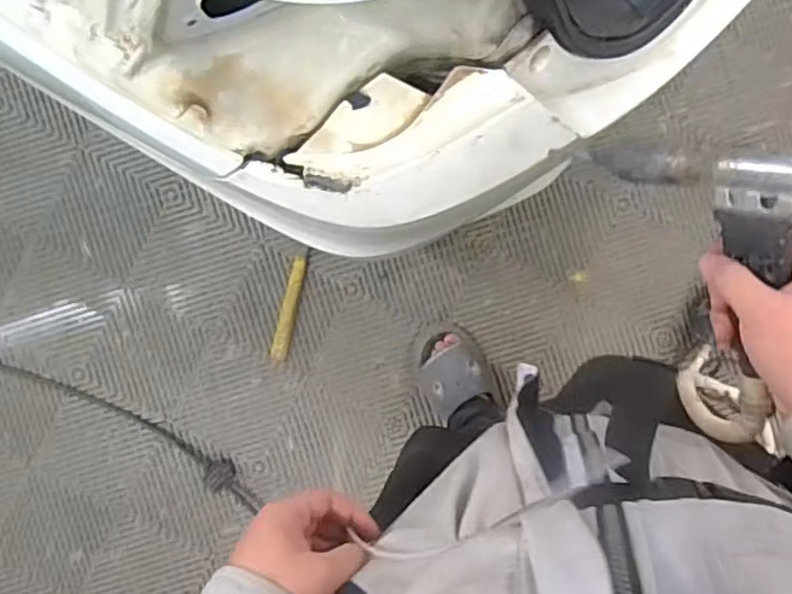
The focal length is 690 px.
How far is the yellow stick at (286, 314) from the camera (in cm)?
125.7
